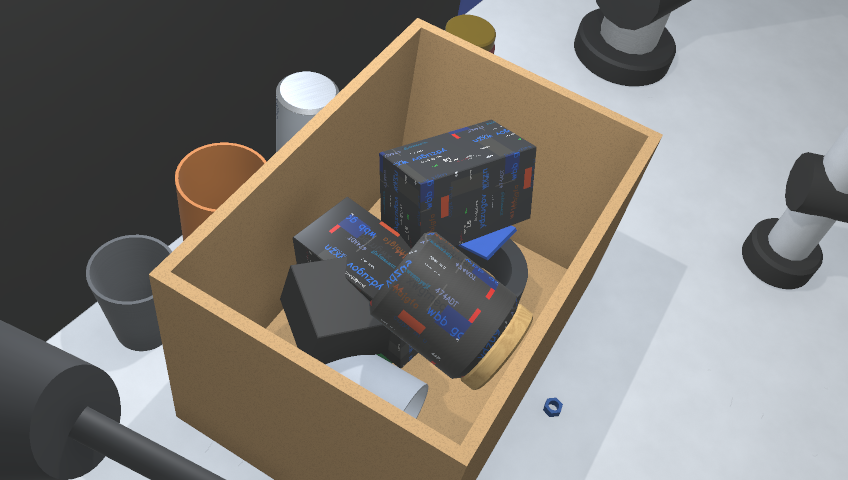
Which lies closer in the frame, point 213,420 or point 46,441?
point 46,441

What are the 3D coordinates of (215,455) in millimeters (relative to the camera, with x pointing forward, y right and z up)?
(759, -185, -191)

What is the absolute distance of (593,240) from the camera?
68.4cm

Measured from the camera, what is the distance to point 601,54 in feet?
3.736

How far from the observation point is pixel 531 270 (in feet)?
3.066

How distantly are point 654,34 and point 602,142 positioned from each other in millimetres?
398

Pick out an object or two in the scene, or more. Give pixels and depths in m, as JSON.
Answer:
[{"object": "cup", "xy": [128, 282], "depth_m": 0.812}, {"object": "nut", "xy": [555, 404], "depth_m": 0.835}]

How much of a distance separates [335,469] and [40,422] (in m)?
0.400

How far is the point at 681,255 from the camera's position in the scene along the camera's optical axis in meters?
0.982

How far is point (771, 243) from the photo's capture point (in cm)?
96.0

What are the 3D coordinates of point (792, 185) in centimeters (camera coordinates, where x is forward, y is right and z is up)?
(90.9, 39.2, 5.8)

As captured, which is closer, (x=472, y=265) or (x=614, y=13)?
(x=472, y=265)

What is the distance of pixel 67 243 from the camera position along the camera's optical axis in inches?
52.21

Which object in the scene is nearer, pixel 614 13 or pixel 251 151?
pixel 251 151

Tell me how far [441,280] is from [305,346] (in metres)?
0.144

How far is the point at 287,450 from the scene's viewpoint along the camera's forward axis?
691 mm

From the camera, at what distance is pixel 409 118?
914 millimetres

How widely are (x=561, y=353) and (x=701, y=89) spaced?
1.650ft
